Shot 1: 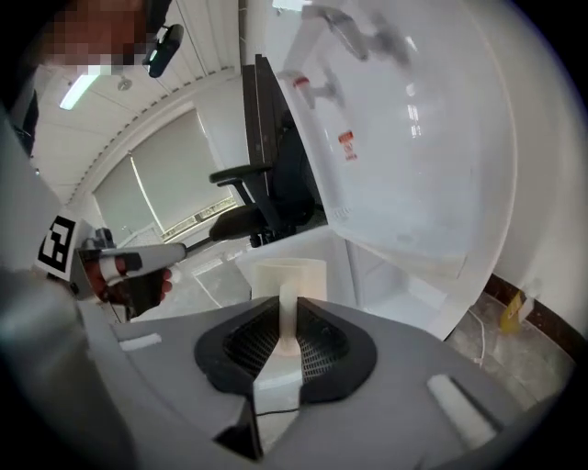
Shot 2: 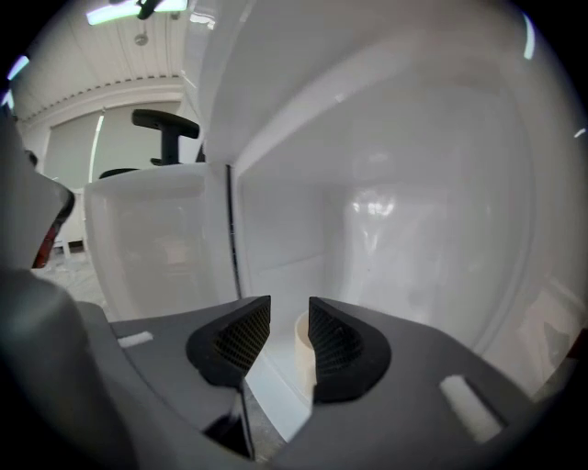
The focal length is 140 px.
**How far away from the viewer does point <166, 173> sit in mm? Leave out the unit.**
168

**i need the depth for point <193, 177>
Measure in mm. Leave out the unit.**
189

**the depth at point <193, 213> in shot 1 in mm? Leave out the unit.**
2192

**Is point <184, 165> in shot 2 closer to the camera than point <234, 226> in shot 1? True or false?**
True.

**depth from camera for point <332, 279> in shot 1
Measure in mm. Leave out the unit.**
379

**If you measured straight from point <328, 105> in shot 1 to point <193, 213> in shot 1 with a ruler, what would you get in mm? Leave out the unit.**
2727

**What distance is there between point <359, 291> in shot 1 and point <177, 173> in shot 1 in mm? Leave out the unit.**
2901

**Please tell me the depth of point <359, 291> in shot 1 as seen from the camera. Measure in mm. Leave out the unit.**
399

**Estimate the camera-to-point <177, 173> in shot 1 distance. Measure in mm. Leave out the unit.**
1901

